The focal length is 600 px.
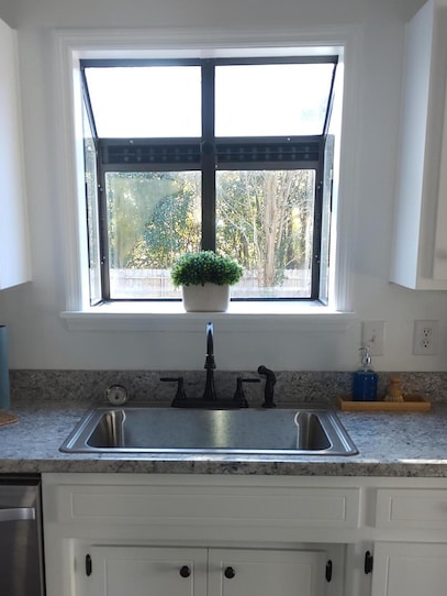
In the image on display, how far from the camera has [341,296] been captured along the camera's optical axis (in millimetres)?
2147

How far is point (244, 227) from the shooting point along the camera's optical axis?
2355 mm

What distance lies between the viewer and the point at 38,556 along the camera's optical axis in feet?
5.18

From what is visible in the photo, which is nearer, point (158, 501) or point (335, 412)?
point (158, 501)

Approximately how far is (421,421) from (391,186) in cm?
80

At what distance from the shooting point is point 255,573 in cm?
164

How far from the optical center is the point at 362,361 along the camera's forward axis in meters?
2.16

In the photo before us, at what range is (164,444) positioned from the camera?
6.75ft

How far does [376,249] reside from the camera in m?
2.15

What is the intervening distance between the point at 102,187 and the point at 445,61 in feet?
4.09

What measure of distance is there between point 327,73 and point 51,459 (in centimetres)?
168

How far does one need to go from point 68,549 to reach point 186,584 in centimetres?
35

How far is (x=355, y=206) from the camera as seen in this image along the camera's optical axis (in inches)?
83.4

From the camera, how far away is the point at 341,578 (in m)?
1.65

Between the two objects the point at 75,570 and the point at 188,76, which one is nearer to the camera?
the point at 75,570

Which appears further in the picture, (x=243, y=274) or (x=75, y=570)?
(x=243, y=274)

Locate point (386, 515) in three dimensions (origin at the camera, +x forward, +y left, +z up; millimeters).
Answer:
(1605, -447, -596)

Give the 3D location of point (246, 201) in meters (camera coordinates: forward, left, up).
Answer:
(2.35, -0.09, 0.36)

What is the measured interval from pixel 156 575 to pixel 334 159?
1537mm

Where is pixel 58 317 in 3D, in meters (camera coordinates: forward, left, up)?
(2.16, 0.60, -0.07)

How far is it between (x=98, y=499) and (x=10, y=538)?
27 centimetres
